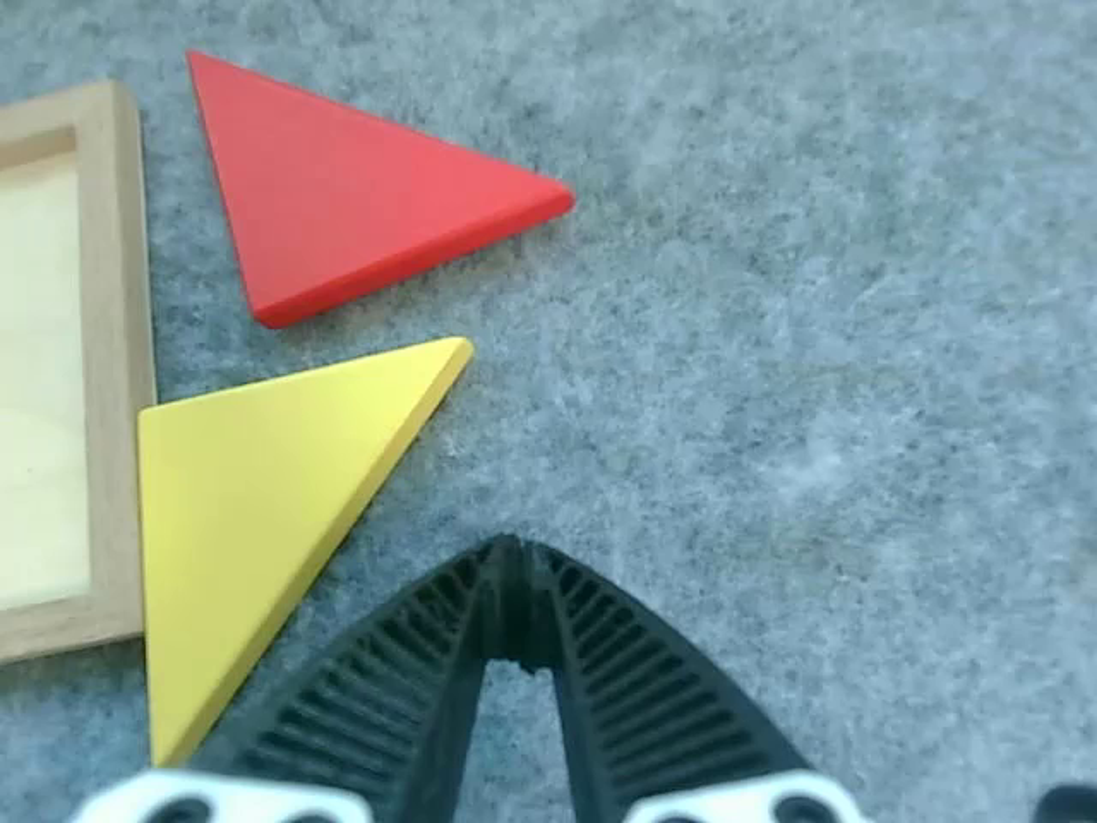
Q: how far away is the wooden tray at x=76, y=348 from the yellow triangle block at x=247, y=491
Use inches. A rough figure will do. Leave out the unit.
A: 2
